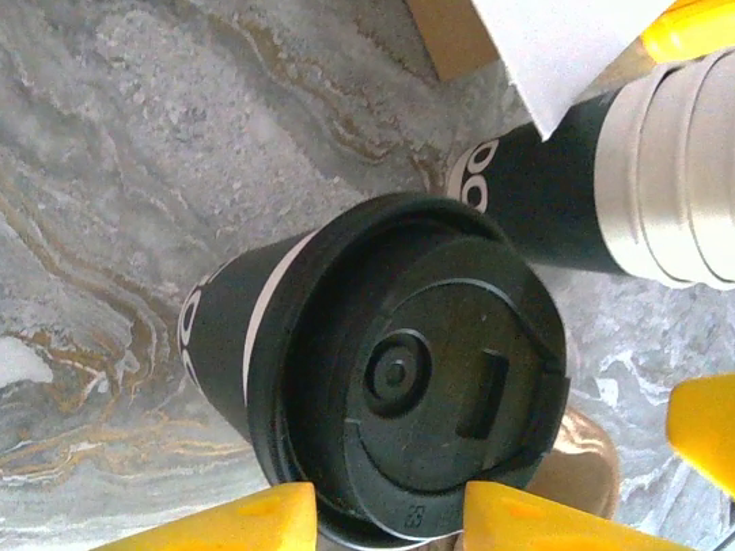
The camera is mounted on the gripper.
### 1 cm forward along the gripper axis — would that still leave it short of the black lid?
yep

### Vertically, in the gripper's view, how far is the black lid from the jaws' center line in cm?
up: 1.0 cm

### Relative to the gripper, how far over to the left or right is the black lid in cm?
right: 0.6 cm

